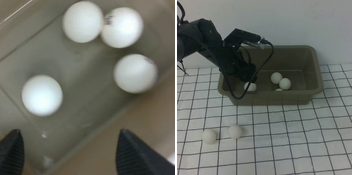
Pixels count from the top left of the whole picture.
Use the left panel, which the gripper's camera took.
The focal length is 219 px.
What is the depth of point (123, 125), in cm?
22.7
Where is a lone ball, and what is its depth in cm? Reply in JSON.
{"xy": [41, 94], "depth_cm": 19.9}
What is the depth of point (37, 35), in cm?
23.8
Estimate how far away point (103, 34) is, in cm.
22.2
